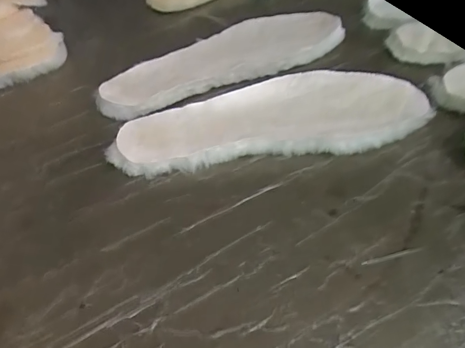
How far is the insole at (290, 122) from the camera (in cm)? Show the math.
Edges: (105, 149), (434, 113)
True span ≈ 30.6 cm
Apparent span = √((434 - 105)² + (149 - 113)²) = 331 px
Focal length ≈ 400 px
Distance = focal length · true span / apparent span = 400 · 30.6 / 331 = 37.0 cm
